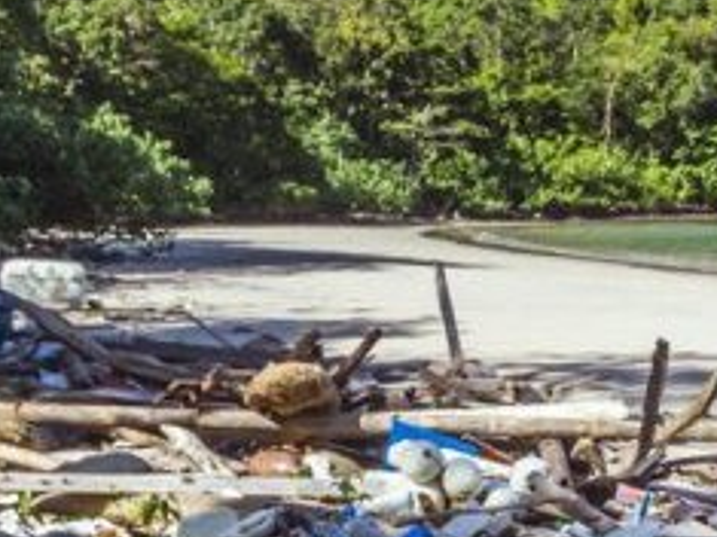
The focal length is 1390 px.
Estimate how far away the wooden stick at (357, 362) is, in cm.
798.8
